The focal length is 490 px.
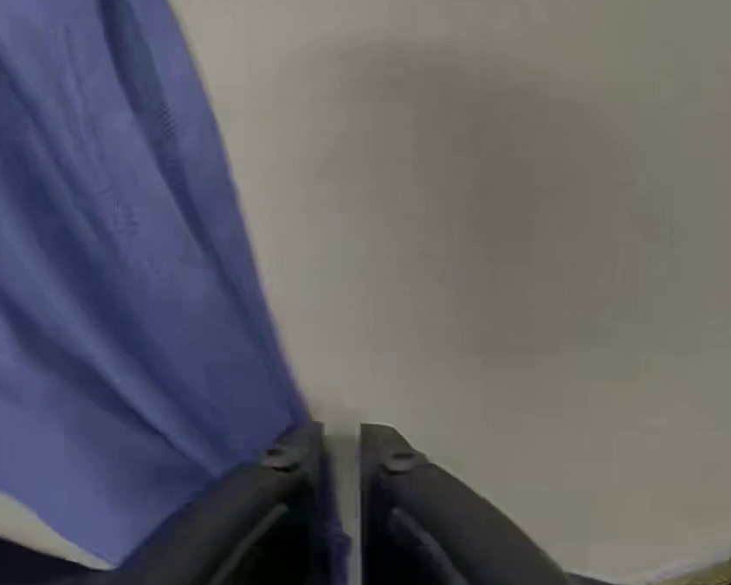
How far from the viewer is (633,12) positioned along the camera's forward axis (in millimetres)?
171

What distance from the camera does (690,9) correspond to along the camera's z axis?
170 millimetres

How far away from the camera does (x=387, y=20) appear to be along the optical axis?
0.171 metres

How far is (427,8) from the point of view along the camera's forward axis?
0.170 metres

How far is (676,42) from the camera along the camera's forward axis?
0.171 meters

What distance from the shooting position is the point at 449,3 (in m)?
0.169

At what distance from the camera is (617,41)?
0.171 m

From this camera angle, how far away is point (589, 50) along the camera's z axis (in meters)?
0.172
